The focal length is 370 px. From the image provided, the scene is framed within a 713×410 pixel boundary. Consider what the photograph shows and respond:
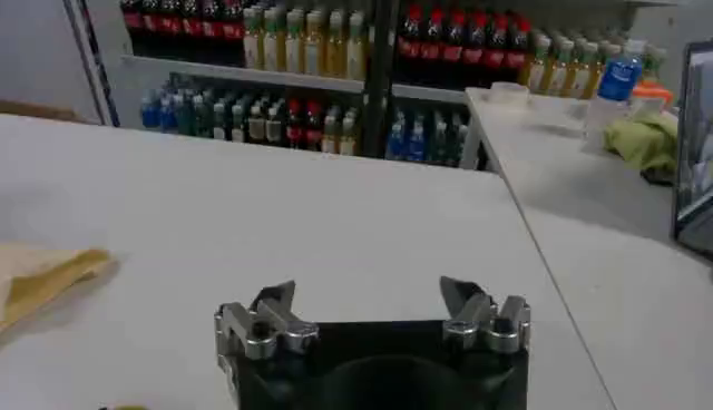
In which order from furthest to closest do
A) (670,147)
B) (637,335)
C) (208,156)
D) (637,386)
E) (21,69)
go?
(21,69), (670,147), (208,156), (637,335), (637,386)

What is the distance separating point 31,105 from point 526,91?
262.9 centimetres

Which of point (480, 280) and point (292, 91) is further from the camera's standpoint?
point (292, 91)

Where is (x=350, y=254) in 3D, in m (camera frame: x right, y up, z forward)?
(-0.012, -0.048, 0.422)

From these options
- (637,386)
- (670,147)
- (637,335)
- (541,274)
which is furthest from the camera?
(670,147)

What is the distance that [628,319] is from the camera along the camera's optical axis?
0.375 meters

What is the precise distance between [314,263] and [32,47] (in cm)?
247.8

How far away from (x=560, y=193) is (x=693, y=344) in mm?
287

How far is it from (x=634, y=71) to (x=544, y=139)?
0.675 ft

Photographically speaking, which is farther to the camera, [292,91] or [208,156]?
[292,91]

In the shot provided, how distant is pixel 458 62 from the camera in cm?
124.2

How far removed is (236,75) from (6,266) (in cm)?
108.7

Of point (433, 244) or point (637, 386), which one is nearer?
point (637, 386)

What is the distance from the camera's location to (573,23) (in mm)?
1406

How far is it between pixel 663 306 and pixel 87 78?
101.76 inches

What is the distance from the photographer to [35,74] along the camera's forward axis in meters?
2.023

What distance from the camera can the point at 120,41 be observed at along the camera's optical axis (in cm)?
132.0

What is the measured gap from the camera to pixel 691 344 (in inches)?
13.98

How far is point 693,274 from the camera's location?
0.447m

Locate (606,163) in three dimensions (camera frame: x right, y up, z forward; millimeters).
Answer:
(485, 97, 721)

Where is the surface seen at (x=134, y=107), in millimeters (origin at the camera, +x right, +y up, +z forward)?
(-906, 418, 1461)

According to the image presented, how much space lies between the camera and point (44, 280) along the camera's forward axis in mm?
333

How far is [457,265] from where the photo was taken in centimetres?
42.2
